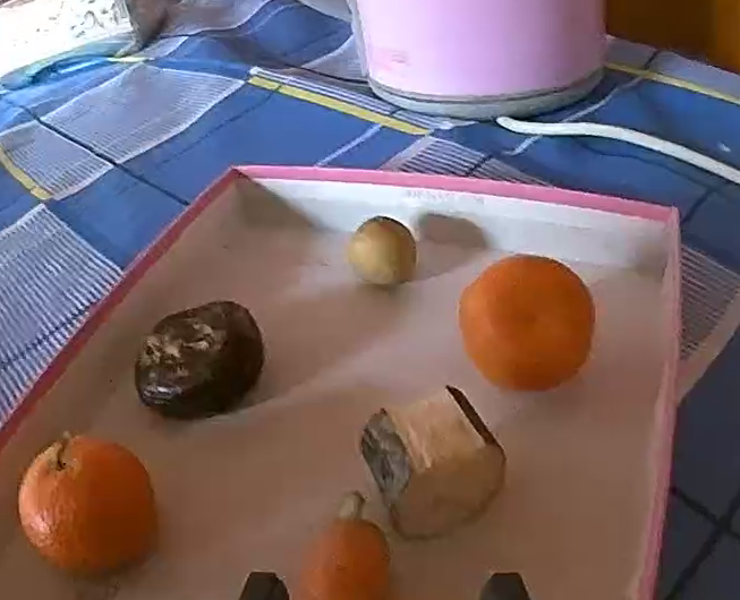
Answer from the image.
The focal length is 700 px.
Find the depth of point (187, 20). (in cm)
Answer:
~65.1 centimeters.
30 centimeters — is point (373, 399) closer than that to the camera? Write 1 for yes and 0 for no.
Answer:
1
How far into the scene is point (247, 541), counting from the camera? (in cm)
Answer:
~18.7 centimeters.
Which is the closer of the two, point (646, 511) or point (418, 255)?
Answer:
Point (646, 511).
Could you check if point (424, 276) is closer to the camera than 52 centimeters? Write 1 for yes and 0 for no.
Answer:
1
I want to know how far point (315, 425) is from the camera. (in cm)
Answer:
~21.7 centimeters.
